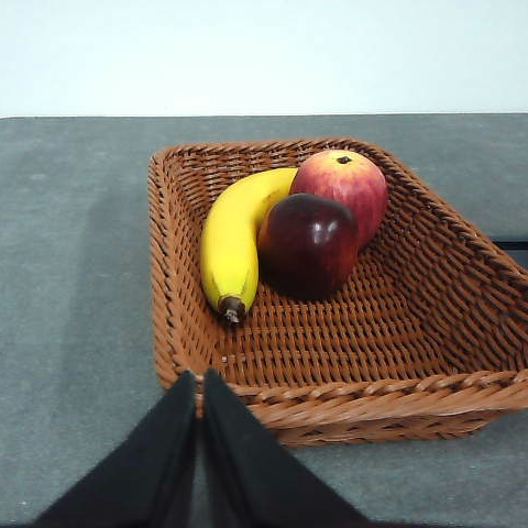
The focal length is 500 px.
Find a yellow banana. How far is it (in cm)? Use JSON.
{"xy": [234, 235], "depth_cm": 31.7}
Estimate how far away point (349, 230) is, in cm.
30.5
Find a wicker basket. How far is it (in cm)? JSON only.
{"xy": [345, 385], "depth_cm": 19.4}
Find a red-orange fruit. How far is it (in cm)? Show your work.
Location: (344, 185)
Edge pixels: (308, 158), (382, 219)
Span in the image = sqrt((382 - 308)**2 + (219 - 158)**2) = 96 px
Actual span ~ 6.7 cm
Depth = focal length * actual span / span in the image = 500 * 6.7 / 96 = 34.9 cm
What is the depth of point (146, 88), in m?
0.69
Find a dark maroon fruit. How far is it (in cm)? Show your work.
Location: (309, 243)
Edge pixels: (289, 295), (326, 198)
Span in the image = sqrt((326 - 289)**2 + (295 - 198)**2) = 104 px
Actual span ~ 6.5 cm
Depth = focal length * actual span / span in the image = 500 * 6.5 / 104 = 31.2 cm
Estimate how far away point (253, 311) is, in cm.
31.5
